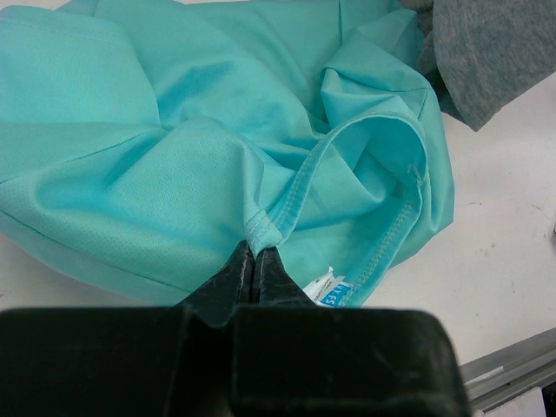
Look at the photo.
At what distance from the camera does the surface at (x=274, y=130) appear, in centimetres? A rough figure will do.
Roughly 25 centimetres from the viewpoint.
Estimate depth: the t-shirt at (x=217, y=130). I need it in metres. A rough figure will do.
About 0.17 metres.
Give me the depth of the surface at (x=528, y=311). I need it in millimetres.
That's 382 millimetres.
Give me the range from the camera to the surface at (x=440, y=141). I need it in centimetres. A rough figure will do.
Its depth is about 26 centimetres.
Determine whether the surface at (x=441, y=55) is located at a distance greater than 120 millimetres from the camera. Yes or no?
yes
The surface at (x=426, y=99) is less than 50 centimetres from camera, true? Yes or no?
yes
